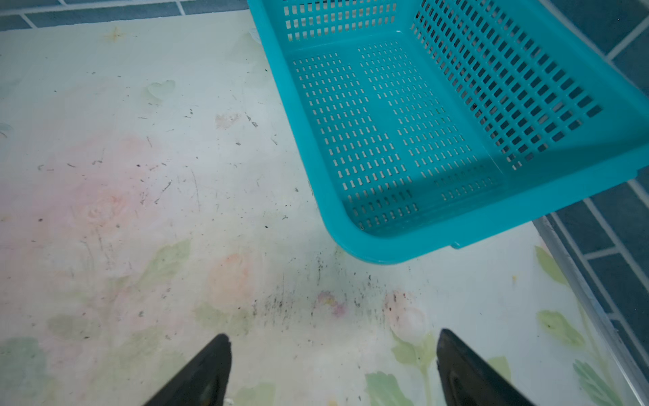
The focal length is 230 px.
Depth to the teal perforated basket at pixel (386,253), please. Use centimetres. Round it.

Looks like 12 cm.

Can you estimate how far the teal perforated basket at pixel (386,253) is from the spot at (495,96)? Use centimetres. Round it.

~26 cm

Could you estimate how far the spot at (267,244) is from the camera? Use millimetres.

224 mm from the camera.

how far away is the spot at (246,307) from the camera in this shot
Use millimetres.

I'd estimate 201 mm.

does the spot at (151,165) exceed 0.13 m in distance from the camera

Yes

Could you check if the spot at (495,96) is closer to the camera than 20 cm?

No

